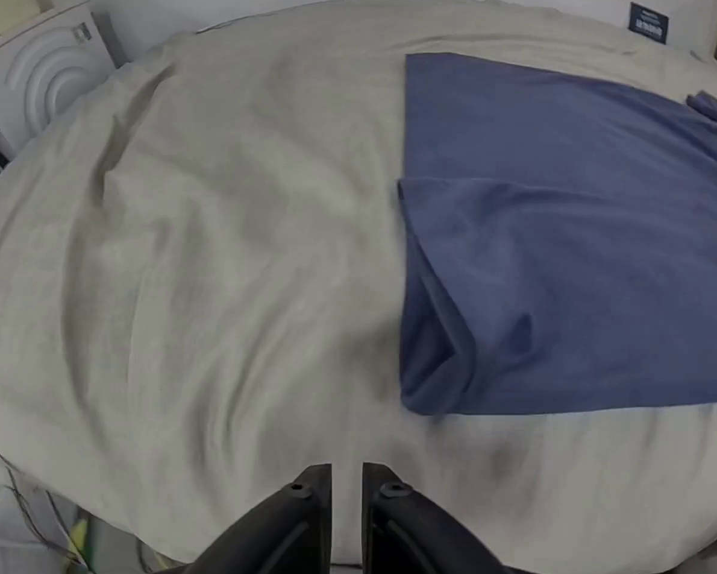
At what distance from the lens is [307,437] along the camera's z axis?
128 millimetres

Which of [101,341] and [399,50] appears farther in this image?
[399,50]

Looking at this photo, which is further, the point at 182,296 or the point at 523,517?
the point at 182,296

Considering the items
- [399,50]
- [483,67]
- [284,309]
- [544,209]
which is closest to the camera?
[284,309]

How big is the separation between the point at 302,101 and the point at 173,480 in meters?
0.305

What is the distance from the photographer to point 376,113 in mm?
258

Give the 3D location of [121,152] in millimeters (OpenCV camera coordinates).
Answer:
(-244, -147, 286)

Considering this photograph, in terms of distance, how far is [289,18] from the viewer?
2.073ft

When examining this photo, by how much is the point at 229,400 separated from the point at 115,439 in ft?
0.240

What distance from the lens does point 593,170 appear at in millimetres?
206

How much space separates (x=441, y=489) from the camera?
0.118 meters

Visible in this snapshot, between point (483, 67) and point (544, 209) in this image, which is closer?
point (544, 209)

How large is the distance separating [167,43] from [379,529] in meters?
1.255

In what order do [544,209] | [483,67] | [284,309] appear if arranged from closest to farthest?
[284,309] → [544,209] → [483,67]

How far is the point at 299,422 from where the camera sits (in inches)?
5.14

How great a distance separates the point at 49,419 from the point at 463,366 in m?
0.258

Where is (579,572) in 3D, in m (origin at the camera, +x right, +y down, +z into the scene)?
(0.101, 0.123, 0.095)

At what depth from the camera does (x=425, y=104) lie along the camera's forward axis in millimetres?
260

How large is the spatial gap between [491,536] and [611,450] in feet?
0.213

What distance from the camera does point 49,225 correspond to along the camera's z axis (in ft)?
0.813

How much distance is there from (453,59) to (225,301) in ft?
1.138

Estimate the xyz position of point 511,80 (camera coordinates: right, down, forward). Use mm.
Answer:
(158, -214, 292)

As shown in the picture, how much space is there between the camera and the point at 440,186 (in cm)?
19.7
